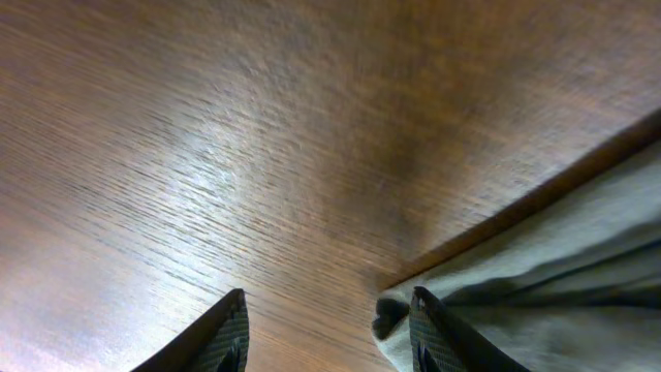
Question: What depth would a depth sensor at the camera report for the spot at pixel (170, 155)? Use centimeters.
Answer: About 10.4 cm.

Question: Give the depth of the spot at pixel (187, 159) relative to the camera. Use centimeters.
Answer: About 10.3 cm.

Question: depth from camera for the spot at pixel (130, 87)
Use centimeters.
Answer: About 9.4 cm.

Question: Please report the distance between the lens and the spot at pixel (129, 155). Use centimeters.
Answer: About 11.1 cm.

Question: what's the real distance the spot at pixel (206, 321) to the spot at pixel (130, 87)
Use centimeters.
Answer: About 6.8 cm.

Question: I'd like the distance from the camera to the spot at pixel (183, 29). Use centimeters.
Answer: About 7.9 cm.

